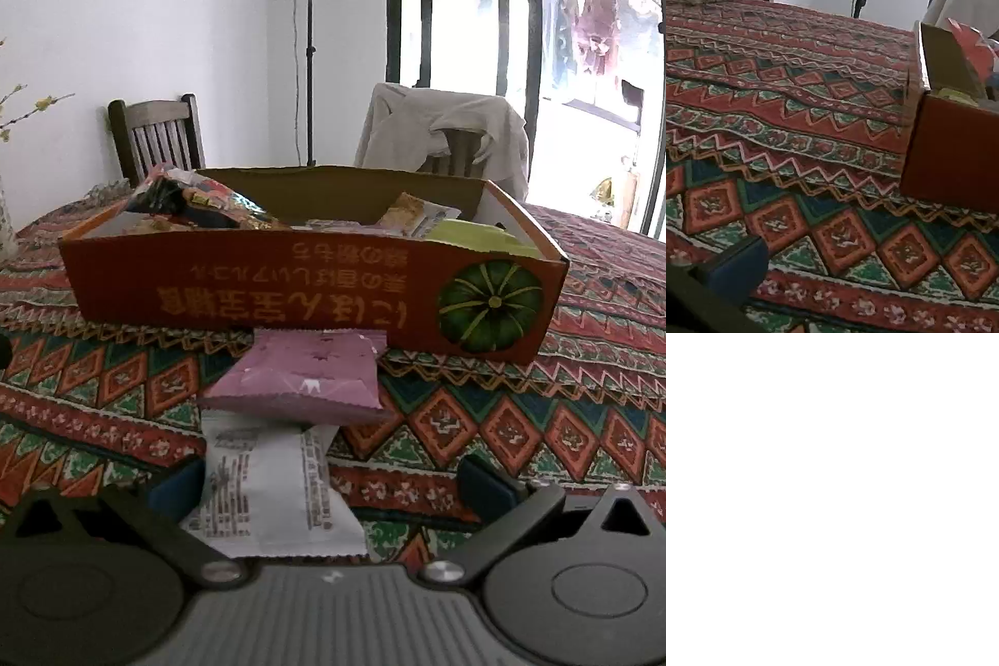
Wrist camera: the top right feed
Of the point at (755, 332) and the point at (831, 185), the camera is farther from the point at (831, 185).
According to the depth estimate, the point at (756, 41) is 48cm from the camera.
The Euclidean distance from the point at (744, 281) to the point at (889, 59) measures 44cm.
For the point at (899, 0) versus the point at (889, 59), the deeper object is the point at (899, 0).
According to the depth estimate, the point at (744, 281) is 12cm from the camera.
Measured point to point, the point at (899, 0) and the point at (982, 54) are 174cm apart.
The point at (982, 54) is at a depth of 26cm.
